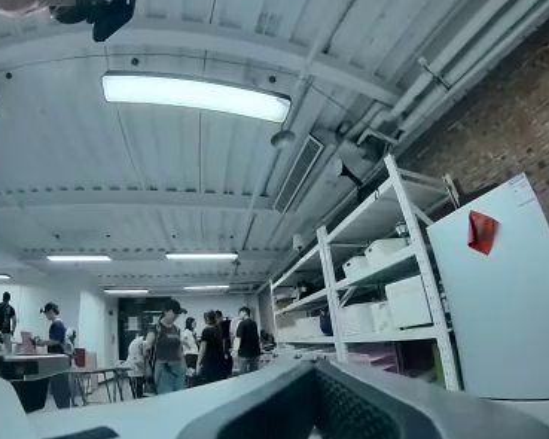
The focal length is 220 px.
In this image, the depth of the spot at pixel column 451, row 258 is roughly 31.9 in.
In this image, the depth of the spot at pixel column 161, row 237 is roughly 154.9 in.
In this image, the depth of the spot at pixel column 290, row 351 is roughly 94.0 in.
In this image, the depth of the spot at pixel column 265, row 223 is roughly 152.5 in.
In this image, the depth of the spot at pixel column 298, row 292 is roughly 106.8 in.
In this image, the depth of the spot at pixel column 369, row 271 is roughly 52.2 in.
